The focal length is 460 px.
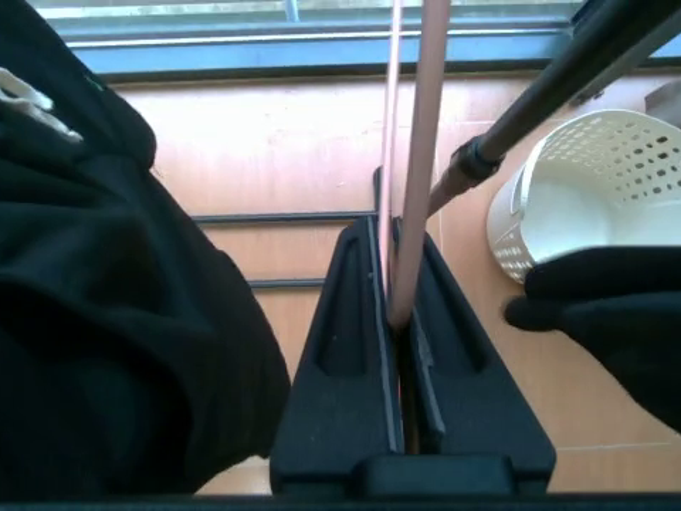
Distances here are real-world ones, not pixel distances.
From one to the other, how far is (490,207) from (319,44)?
546mm

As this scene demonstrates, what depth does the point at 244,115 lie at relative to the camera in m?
1.10

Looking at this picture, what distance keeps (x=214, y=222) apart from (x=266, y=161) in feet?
0.61

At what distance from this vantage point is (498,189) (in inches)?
42.73

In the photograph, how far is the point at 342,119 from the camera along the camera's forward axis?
1.10 meters

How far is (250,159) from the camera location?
3.580ft

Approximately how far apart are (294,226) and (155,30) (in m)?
0.55

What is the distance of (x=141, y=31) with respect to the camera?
1061 mm

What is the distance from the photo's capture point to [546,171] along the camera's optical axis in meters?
1.04

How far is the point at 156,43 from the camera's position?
3.497 ft

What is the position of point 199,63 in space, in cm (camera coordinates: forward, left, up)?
(106.0, 32.4, 44.2)

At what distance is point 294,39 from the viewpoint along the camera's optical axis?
1055 millimetres

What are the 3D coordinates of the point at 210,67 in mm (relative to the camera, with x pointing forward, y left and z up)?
(1059, 298, 432)

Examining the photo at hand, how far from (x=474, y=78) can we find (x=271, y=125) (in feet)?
1.66

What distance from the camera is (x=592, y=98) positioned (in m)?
1.09

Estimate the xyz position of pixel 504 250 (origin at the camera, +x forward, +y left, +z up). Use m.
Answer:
(0.945, -0.337, 0.011)

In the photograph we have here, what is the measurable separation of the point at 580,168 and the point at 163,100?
38.42 inches

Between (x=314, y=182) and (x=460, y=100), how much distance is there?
1.338 ft
